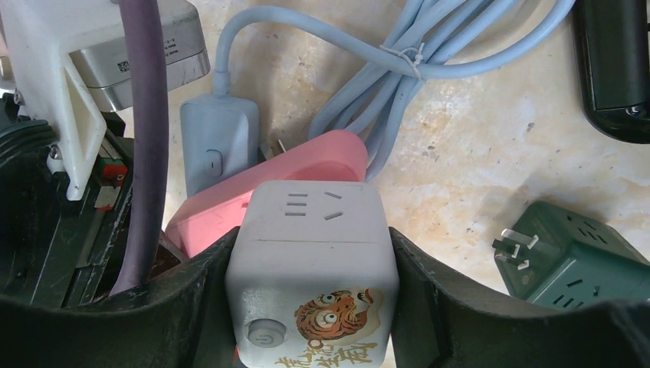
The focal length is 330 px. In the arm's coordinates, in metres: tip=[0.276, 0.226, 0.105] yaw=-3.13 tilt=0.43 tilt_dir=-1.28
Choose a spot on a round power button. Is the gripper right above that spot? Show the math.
Round power button: pixel (267, 331)
Where the gripper would land: (316, 232)
Gap right in the image: about -0.010 m
Gap up in the image: about -0.010 m
Image right, in the arm's axes = (cos(yaw), sin(yaw)) = (cos(-3.13), sin(-3.13)) = (-1.000, -0.012)
Image up, in the arm's axes = (-sin(yaw), cos(yaw)) = (0.012, -1.000)
Move = gap right * image right + gap up * image up = -0.010 * (-1.000, -0.012) + (-0.010) * (0.012, -1.000) = (0.010, 0.010) m
Target = tip + move = (0.276, 0.226) + (0.010, 0.010) = (0.286, 0.236) m
Length of the move = sqrt(0.010^2 + 0.010^2) = 0.014 m
Lined up (within 0.02 m)? 0.014 < 0.02, so yes
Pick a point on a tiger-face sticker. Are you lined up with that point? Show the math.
Tiger-face sticker: pixel (337, 318)
Where the gripper would land: (316, 232)
Gap right in the image: about 0.013 m
Gap up in the image: about -0.004 m
Image right, in the arm's axes = (cos(yaw), sin(yaw)) = (cos(-3.13), sin(-3.13)) = (-1.000, -0.012)
Image up, in the arm's axes = (-sin(yaw), cos(yaw)) = (0.012, -1.000)
Move = gap right * image right + gap up * image up = 0.013 * (-1.000, -0.012) + (-0.004) * (0.012, -1.000) = (-0.013, 0.004) m
Target = tip + move = (0.276, 0.226) + (-0.013, 0.004) = (0.263, 0.230) m
Length of the move = sqrt((-0.013)^2 + 0.004^2) = 0.014 m
Lined up (within 0.02 m)? 0.014 < 0.02, so yes
